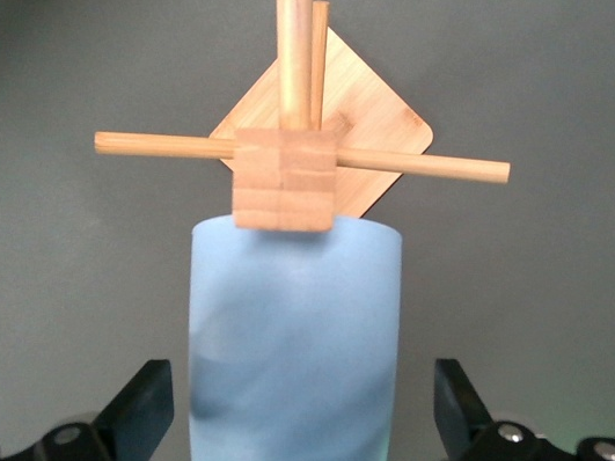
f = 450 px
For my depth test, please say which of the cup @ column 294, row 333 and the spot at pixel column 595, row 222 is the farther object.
spot at pixel column 595, row 222

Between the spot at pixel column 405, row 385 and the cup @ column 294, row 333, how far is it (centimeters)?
40

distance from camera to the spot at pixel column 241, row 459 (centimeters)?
14

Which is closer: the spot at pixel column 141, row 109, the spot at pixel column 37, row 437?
spot at pixel column 141, row 109

